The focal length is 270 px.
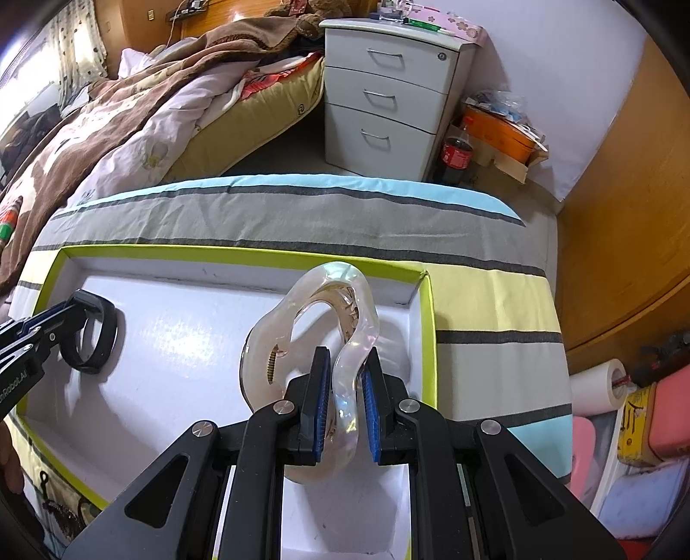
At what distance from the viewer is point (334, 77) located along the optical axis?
62.0 centimetres

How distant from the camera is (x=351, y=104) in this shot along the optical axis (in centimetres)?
68.2

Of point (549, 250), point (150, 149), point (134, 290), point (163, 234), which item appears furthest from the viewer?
point (549, 250)

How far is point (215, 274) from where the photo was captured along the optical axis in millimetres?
136

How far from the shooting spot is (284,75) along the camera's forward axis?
1.883 ft

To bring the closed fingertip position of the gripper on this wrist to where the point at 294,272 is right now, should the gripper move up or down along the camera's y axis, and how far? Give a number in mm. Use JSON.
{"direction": "up", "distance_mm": 45}

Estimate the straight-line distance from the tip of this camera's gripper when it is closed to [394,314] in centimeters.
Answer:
3.7

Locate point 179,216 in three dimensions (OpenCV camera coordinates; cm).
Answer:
(-12.6, -5.6, 17.1)

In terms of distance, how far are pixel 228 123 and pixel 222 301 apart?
61.0cm

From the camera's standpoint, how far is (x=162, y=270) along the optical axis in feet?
0.449

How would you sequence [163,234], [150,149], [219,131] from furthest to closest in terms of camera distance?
[219,131], [150,149], [163,234]

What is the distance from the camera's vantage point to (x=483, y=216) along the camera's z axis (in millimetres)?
183

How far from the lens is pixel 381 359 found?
0.131 metres

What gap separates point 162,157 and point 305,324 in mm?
507

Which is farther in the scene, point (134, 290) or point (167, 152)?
point (167, 152)

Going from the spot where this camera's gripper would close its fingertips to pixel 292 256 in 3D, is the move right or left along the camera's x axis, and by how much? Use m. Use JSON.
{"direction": "left", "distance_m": 0.025}

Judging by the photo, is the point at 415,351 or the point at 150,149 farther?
the point at 150,149

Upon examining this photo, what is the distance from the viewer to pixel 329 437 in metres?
0.090

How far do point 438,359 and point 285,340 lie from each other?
81 millimetres

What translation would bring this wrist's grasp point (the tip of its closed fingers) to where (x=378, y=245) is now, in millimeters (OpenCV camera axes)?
(21, -64, 34)

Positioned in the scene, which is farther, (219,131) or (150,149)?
(219,131)

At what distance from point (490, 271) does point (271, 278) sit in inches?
5.48

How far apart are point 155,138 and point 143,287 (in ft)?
1.412

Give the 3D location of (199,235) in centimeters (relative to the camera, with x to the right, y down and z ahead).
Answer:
(-10.0, -3.7, 16.4)

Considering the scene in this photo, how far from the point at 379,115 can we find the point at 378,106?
32 millimetres

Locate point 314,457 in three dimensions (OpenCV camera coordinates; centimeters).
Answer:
(-0.8, 4.5, 6.1)

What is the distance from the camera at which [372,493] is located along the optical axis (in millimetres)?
99
